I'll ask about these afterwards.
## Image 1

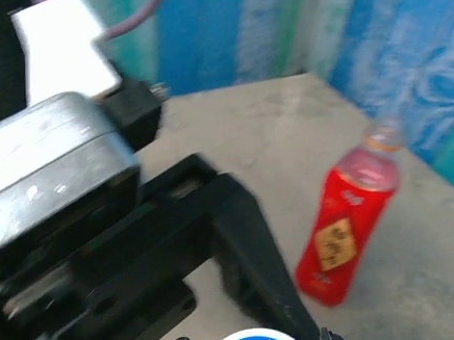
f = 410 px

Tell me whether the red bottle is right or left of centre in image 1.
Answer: Right.
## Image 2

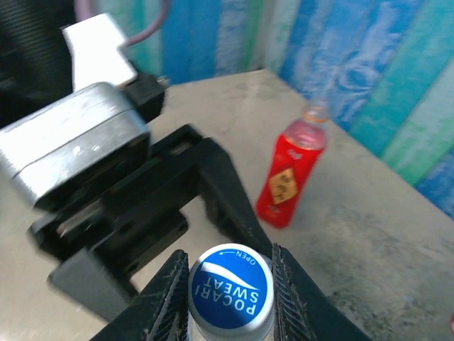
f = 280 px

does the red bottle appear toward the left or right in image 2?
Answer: Right.
